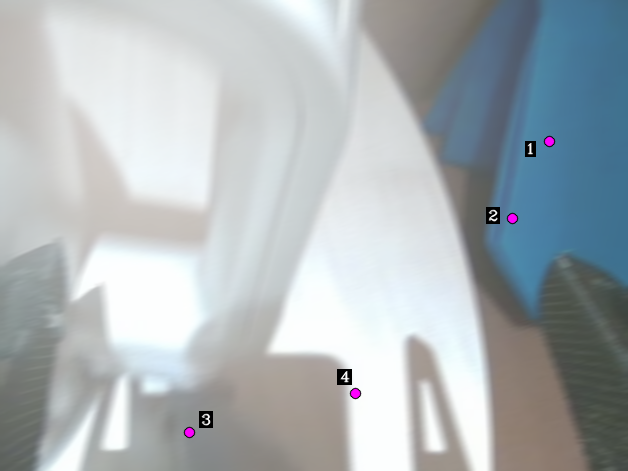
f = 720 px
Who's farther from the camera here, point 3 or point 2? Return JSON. {"result": "point 2"}
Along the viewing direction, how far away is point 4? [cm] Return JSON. {"result_cm": 22.9}
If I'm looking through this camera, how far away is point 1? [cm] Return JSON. {"result_cm": 52.0}
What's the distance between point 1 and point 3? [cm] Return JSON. {"result_cm": 38.6}
